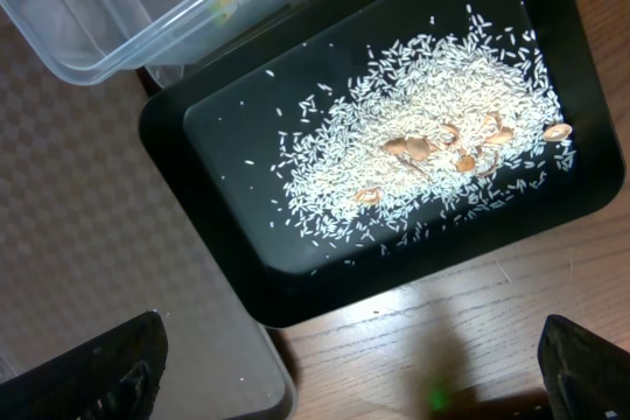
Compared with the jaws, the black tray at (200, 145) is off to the left.
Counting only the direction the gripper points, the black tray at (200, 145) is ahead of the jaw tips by 8 inches.
